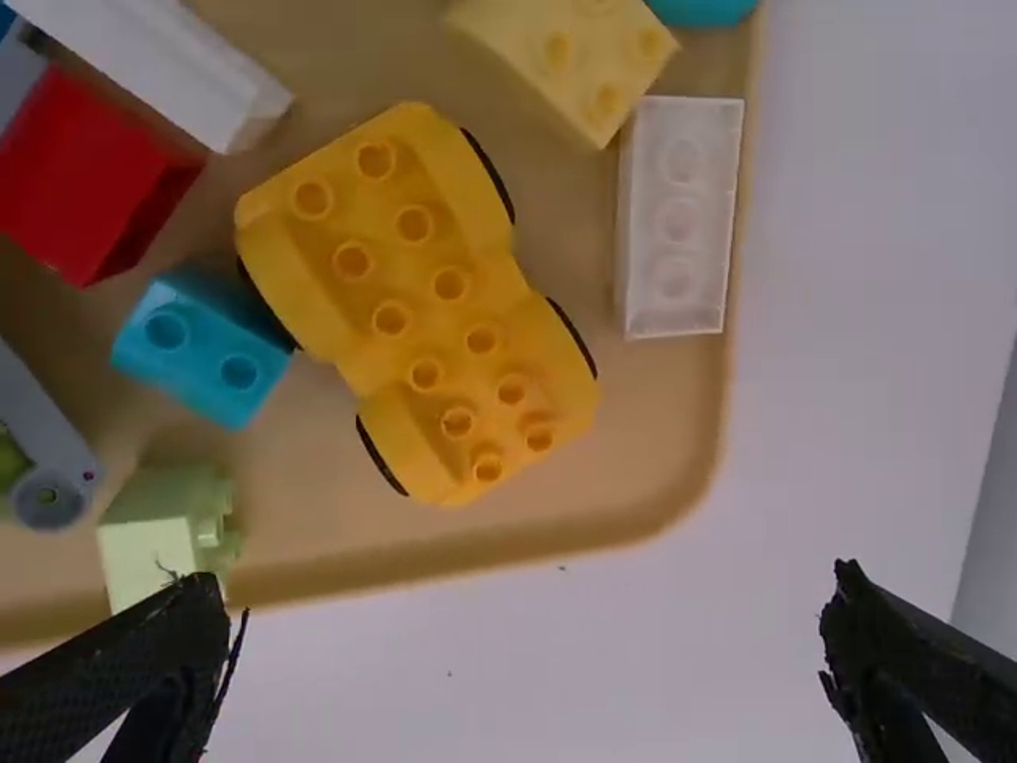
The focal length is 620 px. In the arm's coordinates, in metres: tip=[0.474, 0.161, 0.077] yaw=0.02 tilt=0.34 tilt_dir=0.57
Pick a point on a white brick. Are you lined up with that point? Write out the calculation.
White brick: at (679, 216)
Spot straight below the gripper: (447, 453)
Gap right in the image ≈ 0.070 m
Gap up in the image ≈ 0.058 m
Image right, in the arm's axes = (cos(yaw), sin(yaw)) = (cos(0.02), sin(0.02)) = (1.000, 0.020)
Image up, in the arm's axes = (-sin(yaw), cos(yaw)) = (-0.020, 1.000)
Move = gap right × image right + gap up × image up = 0.070 × (1.000, 0.020) + 0.058 × (-0.020, 1.000) = (0.069, 0.059) m
Goal = tip + move = (0.474, 0.161) + (0.069, 0.059) = (0.543, 0.220) m
Distance to move = √(0.069² + 0.059²) = 0.091 m
Lined up (within 0.02 m)? 0.091 ≥ 0.02, so no
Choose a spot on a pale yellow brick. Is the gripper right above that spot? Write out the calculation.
Pale yellow brick: at (571, 61)
Spot straight below the gripper: (447, 453)
Gap right in the image ≈ 0.034 m
Gap up in the image ≈ 0.093 m
Image right, in the arm's axes = (cos(yaw), sin(yaw)) = (cos(0.02), sin(0.02)) = (1.000, 0.020)
Image up, in the arm's axes = (-sin(yaw), cos(yaw)) = (-0.020, 1.000)
Move = gap right × image right + gap up × image up = 0.034 × (1.000, 0.020) + 0.093 × (-0.020, 1.000) = (0.032, 0.094) m
Goal = tip + move = (0.474, 0.161) + (0.032, 0.094) = (0.506, 0.255) m
Distance to move = √(0.032² + 0.094²) = 0.099 m
Lined up (within 0.02 m)? 0.099 ≥ 0.02, so no
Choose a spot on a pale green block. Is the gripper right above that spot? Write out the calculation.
Pale green block: at (167, 530)
Spot straight below the gripper: (447, 453)
Gap right in the image ≈ -0.066 m
Gap up in the image ≈ -0.010 m
Image right, in the arm's axes = (cos(yaw), sin(yaw)) = (cos(0.02), sin(0.02)) = (1.000, 0.020)
Image up, in the arm's axes = (-sin(yaw), cos(yaw)) = (-0.020, 1.000)
Move = gap right × image right + gap up × image up = -0.066 × (1.000, 0.020) + (-0.010) × (-0.020, 1.000) = (-0.066, -0.011) m
Goal = tip + move = (0.474, 0.161) + (-0.066, -0.011) = (0.408, 0.150) m
Distance to move = √((-0.066)² + (-0.011)²) = 0.067 m
Lined up (within 0.02 m)? 0.067 ≥ 0.02, so no
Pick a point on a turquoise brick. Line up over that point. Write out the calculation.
Turquoise brick: at (204, 344)
Spot straight below the gripper: (447, 453)
Gap right in the image ≈ -0.052 m
Gap up in the image ≈ 0.033 m
Image right, in the arm's axes = (cos(yaw), sin(yaw)) = (cos(0.02), sin(0.02)) = (1.000, 0.020)
Image up, in the arm's axes = (-sin(yaw), cos(yaw)) = (-0.020, 1.000)
Move = gap right × image right + gap up × image up = -0.052 × (1.000, 0.020) + 0.033 × (-0.020, 1.000) = (-0.053, 0.032) m
Goal = tip + move = (0.474, 0.161) + (-0.053, 0.032) = (0.421, 0.193) m
Distance to move = √((-0.053)² + 0.032²) = 0.062 m
Already lined up (within 0.02 m)? 0.062 ≥ 0.02, so no
